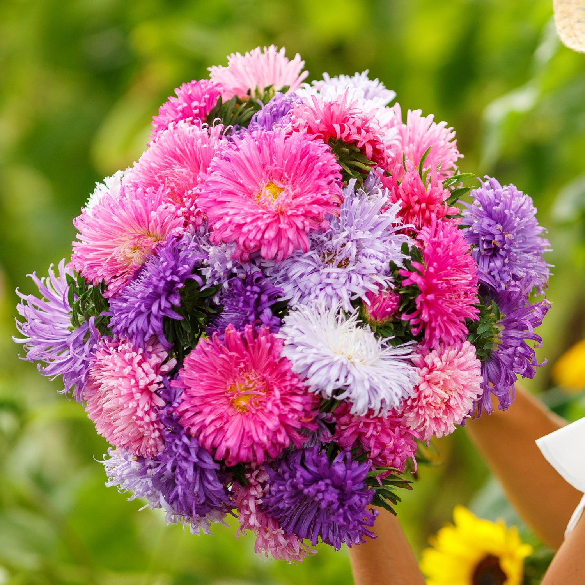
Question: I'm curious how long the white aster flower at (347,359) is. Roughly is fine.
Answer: 9cm

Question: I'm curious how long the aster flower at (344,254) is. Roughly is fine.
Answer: 9cm

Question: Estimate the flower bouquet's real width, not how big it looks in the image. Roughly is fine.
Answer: 29cm

